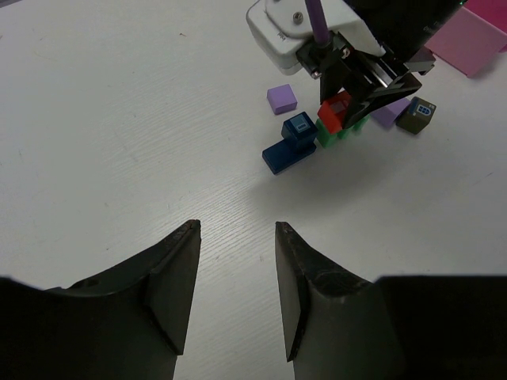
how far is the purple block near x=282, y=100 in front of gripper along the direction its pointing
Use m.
Approximately 0.257m
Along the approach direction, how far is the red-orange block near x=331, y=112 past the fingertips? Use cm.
Approximately 18.5cm
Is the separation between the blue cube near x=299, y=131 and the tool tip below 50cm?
Yes
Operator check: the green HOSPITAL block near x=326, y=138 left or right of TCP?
Right
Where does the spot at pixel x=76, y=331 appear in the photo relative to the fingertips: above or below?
Below
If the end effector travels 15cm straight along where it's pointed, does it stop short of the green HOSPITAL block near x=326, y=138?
Yes
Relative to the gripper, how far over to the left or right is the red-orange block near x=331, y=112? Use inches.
Right: 3.6in
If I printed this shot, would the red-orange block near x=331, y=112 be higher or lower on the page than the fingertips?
Higher
